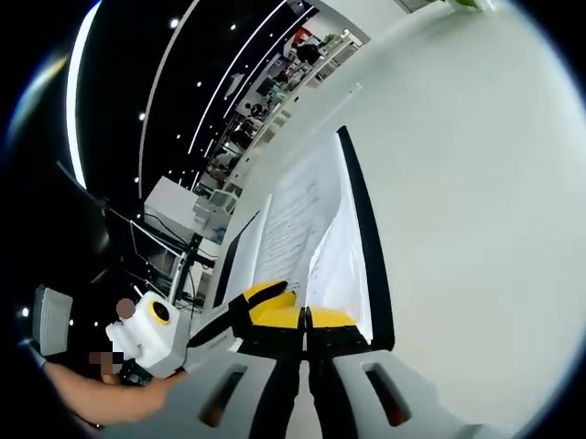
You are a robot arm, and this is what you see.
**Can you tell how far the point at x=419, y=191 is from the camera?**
12.6cm.

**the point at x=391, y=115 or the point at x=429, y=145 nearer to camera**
The point at x=429, y=145.

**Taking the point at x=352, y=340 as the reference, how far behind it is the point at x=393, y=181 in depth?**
8.6cm.

